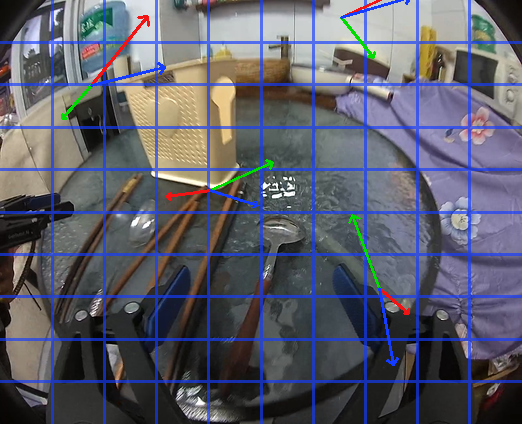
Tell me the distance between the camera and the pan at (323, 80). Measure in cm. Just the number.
63.5

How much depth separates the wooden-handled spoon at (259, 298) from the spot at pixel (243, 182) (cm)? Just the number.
12.0

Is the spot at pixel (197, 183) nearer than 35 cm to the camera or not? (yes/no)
Yes

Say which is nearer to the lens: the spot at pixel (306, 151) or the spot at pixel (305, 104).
spot at pixel (306, 151)

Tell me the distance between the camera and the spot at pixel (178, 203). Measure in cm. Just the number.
23.5

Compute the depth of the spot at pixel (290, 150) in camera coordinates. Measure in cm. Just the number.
32.9

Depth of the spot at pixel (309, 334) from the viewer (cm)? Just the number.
12.8

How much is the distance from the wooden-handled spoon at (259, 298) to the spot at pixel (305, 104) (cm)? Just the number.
64.0

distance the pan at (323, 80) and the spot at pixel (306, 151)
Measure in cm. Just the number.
53.5

